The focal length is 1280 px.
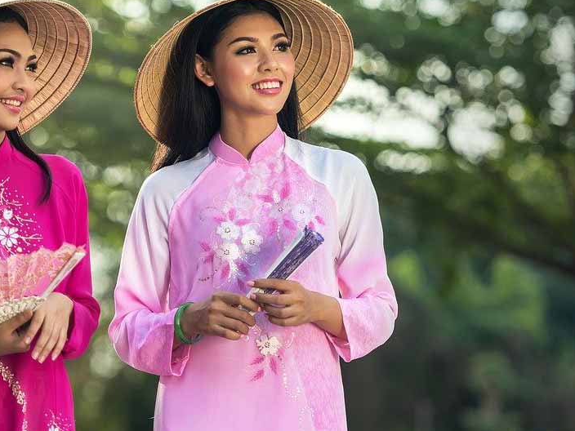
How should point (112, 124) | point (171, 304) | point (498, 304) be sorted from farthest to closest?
point (498, 304) → point (112, 124) → point (171, 304)

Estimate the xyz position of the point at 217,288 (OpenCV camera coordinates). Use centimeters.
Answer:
(-16, 17, 294)

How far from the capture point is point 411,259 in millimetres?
26148

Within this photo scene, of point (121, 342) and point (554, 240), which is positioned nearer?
point (121, 342)

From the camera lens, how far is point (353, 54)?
3.31 m

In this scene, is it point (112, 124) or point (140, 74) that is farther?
point (112, 124)

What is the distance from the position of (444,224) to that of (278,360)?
7993 mm

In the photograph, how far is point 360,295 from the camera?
3003 mm

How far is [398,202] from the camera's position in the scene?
34.9ft

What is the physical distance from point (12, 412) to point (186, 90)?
3.00 feet

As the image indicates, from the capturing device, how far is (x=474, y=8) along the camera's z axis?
1050cm

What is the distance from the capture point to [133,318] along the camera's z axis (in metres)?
2.95

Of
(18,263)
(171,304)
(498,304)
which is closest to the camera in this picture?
(18,263)

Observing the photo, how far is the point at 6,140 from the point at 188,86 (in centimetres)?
47

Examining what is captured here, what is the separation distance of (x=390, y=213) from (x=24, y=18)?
27.3 feet

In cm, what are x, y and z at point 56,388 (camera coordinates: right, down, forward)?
(-52, 39, 287)

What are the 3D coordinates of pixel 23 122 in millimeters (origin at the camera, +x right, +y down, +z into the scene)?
(-671, -236, 3234)

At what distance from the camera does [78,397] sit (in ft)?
52.6

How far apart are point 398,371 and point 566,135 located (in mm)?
6190

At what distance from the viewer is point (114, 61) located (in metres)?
9.73

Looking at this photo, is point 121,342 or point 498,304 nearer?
point 121,342

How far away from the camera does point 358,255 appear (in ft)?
9.92

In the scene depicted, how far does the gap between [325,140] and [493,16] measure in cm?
182
